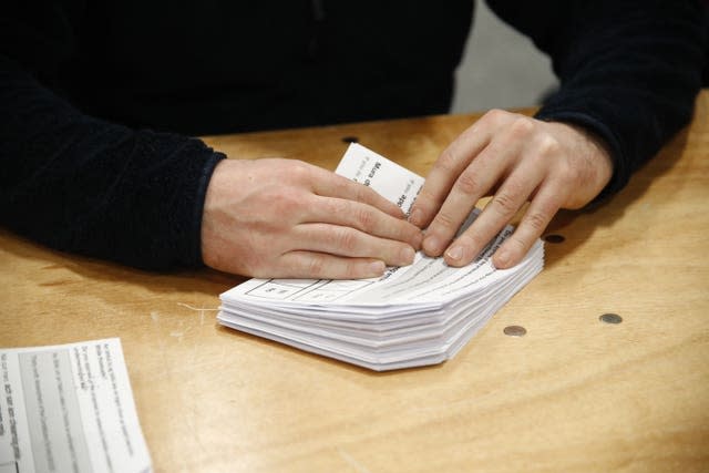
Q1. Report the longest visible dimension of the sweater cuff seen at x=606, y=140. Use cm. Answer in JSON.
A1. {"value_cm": 9}

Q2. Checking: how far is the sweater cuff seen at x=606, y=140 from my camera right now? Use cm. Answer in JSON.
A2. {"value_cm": 96}

